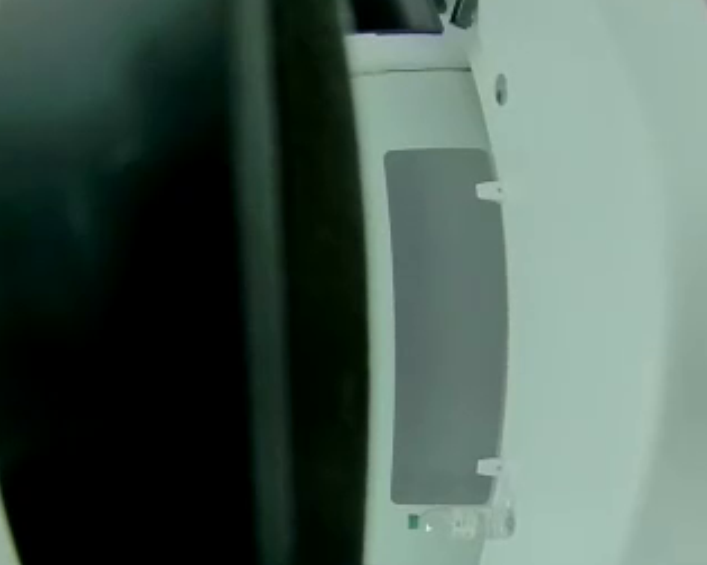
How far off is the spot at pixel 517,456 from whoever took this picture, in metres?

It's about 0.680 m away.

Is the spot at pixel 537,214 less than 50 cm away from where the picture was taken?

no

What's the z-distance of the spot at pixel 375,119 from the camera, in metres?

0.902 m or so.

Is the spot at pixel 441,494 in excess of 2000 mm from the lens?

no

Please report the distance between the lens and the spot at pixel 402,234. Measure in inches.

Approximately 32.2 in.

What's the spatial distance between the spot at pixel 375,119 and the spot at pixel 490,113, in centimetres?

27.5 cm or so.

